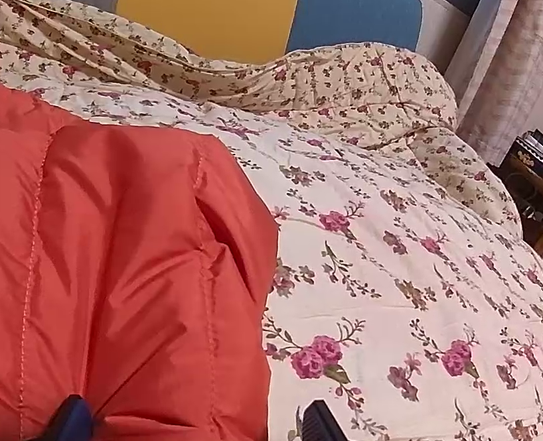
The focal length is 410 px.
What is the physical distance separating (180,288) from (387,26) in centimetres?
107.2

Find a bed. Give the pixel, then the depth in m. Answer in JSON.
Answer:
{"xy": [493, 289], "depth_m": 0.317}

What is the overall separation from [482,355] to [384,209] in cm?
14.3

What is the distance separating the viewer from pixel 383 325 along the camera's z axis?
0.212 m

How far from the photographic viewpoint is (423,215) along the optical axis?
357 mm

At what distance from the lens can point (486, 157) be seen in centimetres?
128.5

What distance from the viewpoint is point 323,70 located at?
91.1cm

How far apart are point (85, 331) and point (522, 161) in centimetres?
165.8

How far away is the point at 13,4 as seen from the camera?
625mm

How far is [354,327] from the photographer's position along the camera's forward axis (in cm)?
20.1

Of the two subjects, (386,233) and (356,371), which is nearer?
(356,371)

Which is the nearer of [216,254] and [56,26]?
[216,254]

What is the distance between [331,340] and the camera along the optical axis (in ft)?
0.613

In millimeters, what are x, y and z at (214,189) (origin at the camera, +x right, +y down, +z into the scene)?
(-21, -12, 151)

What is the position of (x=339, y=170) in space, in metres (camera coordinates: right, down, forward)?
(0.061, -0.046, 0.359)

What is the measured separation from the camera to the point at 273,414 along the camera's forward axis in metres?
0.140

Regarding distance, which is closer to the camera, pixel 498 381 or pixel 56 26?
pixel 498 381

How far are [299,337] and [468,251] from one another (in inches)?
9.66
